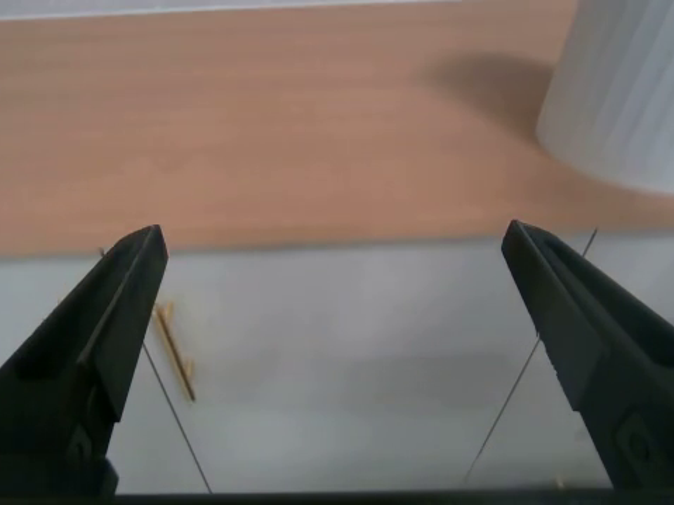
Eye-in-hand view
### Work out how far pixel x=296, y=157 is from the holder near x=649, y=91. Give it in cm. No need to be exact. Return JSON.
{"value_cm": 27}

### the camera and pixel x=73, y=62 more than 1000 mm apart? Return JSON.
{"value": false}

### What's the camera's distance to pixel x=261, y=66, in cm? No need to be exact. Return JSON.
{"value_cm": 58}

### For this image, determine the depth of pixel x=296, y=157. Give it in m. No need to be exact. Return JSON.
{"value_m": 0.41}

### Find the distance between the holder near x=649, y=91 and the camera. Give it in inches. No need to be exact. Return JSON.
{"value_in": 13}

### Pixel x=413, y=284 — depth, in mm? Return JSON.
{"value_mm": 395}

